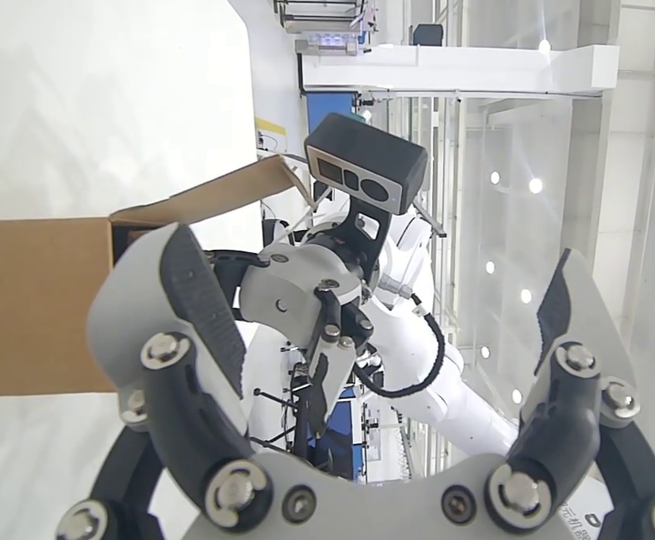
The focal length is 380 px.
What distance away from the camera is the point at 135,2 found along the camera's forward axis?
1.096 feet

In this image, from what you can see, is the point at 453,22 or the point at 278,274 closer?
the point at 278,274

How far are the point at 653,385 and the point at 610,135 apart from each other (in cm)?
295.2

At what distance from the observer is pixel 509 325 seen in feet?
19.085

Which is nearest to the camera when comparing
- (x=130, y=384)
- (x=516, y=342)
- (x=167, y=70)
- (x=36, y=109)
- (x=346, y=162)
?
(x=130, y=384)

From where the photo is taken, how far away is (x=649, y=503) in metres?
0.064

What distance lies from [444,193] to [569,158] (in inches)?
86.65

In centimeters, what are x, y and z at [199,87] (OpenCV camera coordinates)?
(-16.6, -23.6, 49.1)

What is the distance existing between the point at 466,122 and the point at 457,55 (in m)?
1.684

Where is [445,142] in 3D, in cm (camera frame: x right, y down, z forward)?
(196.6, -214.5, 603.6)

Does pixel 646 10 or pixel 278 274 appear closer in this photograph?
pixel 278 274

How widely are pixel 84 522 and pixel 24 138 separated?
0.234m

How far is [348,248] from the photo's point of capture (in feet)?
0.964

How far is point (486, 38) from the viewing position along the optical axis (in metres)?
5.040

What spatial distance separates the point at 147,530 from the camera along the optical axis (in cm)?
8.2

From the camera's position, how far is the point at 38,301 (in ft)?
0.570

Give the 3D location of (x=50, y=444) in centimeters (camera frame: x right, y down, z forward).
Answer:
(-16.7, 10.5, 25.1)

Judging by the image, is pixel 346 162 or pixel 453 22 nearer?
pixel 346 162

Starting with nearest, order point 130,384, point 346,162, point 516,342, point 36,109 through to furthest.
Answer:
point 130,384 → point 346,162 → point 36,109 → point 516,342

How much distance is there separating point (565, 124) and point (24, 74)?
5.624 meters

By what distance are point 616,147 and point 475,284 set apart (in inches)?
129.62

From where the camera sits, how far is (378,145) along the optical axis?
20.7 cm

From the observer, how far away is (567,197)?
4.598m
